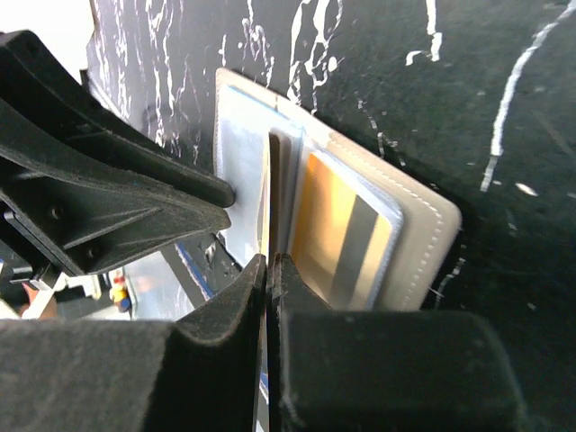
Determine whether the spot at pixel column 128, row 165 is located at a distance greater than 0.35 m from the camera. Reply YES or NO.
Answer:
NO.
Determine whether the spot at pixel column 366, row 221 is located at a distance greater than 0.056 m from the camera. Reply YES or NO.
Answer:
YES.
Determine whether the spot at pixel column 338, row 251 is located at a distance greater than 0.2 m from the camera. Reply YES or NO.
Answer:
NO.
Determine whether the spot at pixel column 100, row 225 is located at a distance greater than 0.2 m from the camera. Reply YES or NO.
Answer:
NO.
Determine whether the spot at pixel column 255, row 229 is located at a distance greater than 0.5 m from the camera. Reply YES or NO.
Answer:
NO.
